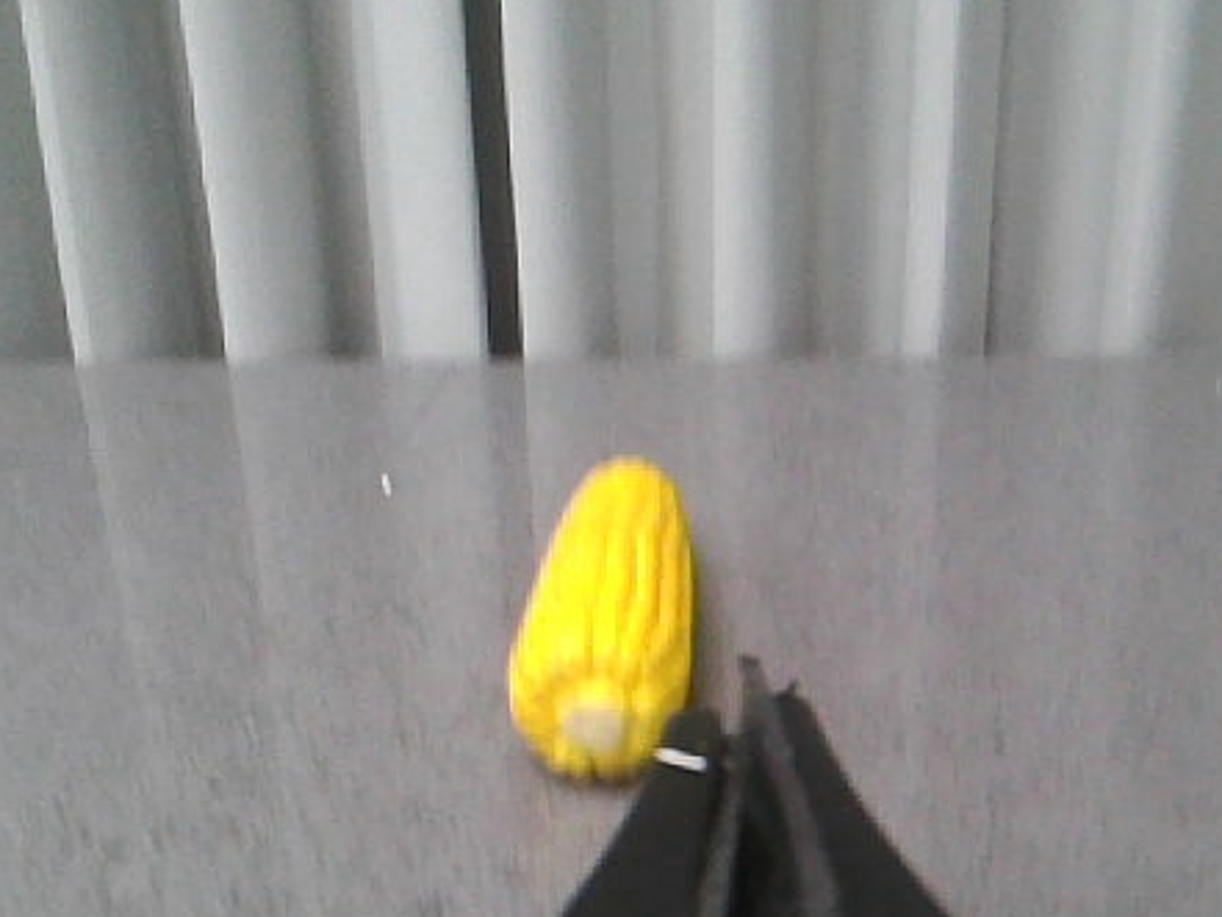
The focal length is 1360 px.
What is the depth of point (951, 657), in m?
0.451
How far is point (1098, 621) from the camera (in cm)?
47.6
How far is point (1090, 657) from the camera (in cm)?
45.2
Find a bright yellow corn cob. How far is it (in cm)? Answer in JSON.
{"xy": [602, 649], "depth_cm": 37.4}
